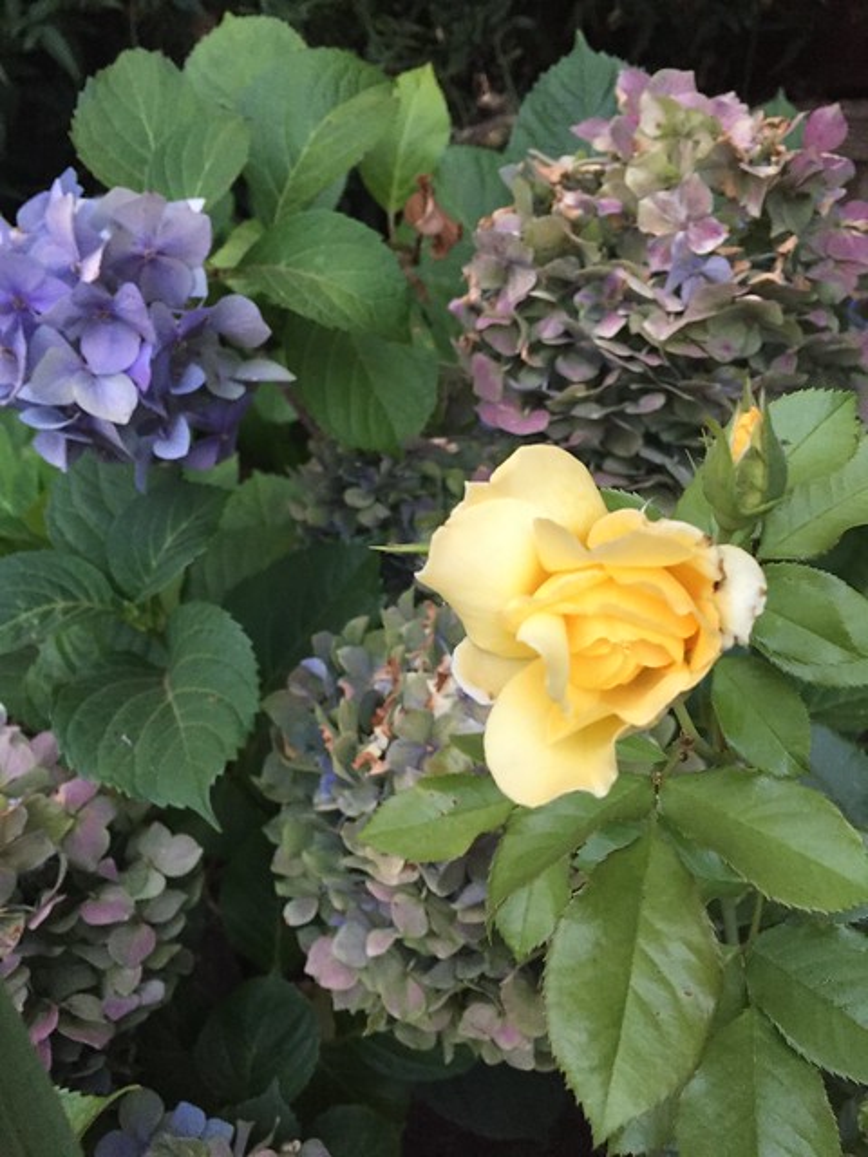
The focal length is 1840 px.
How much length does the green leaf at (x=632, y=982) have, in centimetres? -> About 8.2 centimetres.
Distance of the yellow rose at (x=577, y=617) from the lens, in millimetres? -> The depth is 448 millimetres.
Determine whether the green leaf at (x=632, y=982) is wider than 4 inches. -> no
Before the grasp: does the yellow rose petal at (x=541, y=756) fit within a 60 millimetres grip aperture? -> yes
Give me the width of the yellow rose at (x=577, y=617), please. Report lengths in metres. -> Best guess: 0.085 metres.
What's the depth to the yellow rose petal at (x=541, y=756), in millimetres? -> I'd say 451 millimetres.
